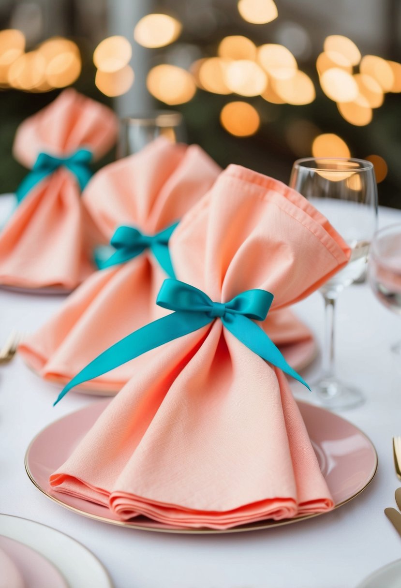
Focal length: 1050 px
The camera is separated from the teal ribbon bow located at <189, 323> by 77.3 cm.
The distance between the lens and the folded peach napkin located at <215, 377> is 76.3 cm.
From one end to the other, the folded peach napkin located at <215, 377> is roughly 24.9 cm.
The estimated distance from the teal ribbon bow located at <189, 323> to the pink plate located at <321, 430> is 12.4 cm.
